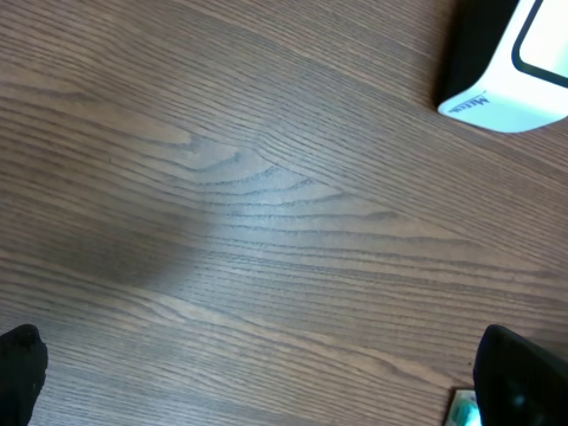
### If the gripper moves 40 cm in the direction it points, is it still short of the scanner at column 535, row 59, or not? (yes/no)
No.

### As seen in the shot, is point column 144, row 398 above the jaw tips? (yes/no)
No.

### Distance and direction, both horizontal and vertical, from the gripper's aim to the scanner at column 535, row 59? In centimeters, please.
20.9 cm to the right, 5.2 cm up.

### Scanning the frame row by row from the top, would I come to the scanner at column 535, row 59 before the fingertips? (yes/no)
Yes.

